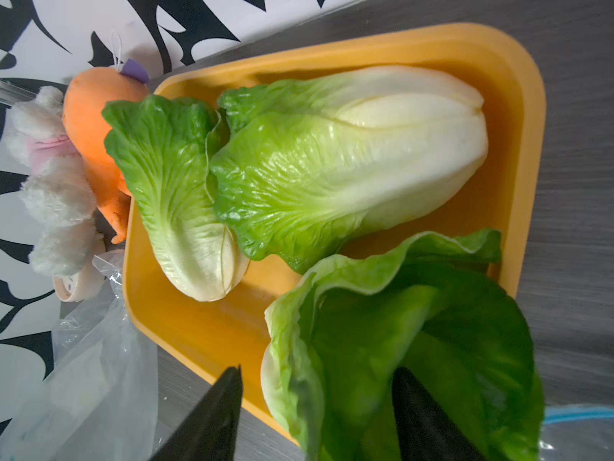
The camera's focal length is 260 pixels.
Next: overall length of the bagged cabbage at (351,151). Use inches. Number only.
6.5
Next: the bagged cabbage at (351,151) or the yellow tray, which is closer to the camera?
bagged cabbage
